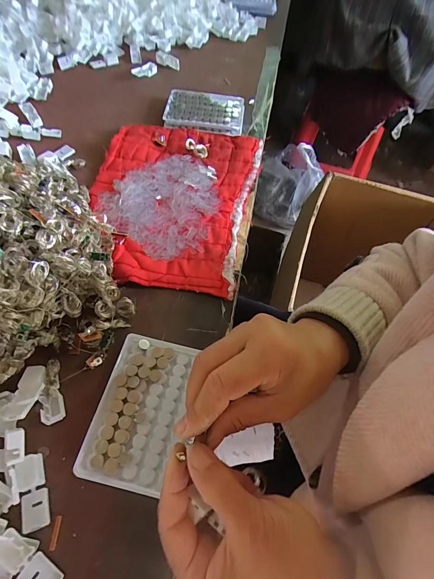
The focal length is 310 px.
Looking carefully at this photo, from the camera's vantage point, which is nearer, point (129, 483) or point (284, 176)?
point (129, 483)

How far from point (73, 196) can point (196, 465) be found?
1.202 ft

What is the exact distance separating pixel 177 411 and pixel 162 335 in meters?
0.083

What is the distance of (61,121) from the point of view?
0.529 m

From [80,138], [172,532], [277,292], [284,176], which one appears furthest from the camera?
[284,176]

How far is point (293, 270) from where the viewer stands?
89.8 centimetres

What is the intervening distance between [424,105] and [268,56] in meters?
0.730

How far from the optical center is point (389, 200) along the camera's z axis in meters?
0.819

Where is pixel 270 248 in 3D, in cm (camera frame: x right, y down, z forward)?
(16.8, -13.0, 97.8)

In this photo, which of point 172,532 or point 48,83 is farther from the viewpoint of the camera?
point 48,83

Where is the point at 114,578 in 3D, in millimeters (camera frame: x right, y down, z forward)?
(-78, 220, 238)

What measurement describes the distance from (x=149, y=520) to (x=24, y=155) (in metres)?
0.502

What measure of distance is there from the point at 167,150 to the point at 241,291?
617mm

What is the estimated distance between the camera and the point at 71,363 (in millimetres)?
317

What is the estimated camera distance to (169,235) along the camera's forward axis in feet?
1.328

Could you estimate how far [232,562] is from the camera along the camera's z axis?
0.179m

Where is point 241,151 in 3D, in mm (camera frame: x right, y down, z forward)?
(39, -217, 495)

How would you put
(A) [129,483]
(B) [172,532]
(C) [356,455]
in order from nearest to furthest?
(B) [172,532]
(C) [356,455]
(A) [129,483]

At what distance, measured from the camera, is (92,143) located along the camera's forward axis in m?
0.487

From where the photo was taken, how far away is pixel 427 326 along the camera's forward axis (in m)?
0.215

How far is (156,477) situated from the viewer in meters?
0.266

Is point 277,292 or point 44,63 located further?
point 277,292

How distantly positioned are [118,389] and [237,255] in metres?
0.209
